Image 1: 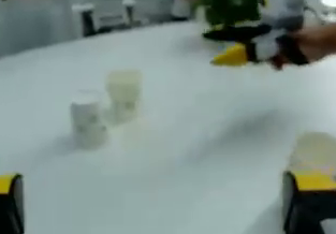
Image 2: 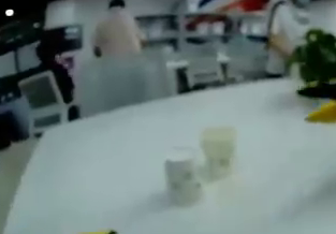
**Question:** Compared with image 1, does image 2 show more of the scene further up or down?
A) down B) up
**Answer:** B) up

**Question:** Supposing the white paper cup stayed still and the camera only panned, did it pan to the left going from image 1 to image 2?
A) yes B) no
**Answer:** A) yes

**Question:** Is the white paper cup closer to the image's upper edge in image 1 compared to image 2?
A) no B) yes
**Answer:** B) yes

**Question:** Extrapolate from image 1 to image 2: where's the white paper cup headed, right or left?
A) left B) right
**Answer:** B) right

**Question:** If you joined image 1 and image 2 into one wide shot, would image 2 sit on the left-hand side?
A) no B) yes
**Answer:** B) yes

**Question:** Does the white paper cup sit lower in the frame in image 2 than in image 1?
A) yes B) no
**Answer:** A) yes

